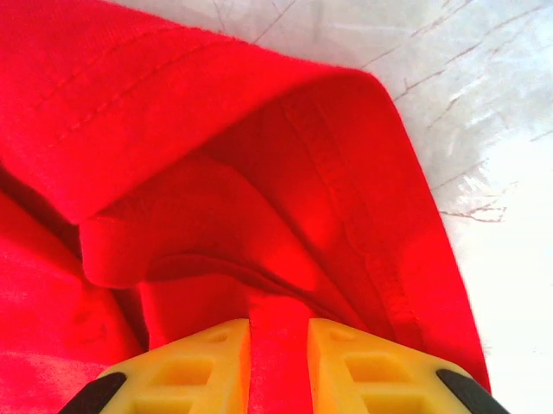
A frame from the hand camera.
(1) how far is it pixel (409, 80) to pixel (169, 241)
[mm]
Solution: 60
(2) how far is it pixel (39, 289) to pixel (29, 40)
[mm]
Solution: 61
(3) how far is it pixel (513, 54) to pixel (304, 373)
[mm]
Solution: 91
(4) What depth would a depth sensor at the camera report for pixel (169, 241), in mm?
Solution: 76
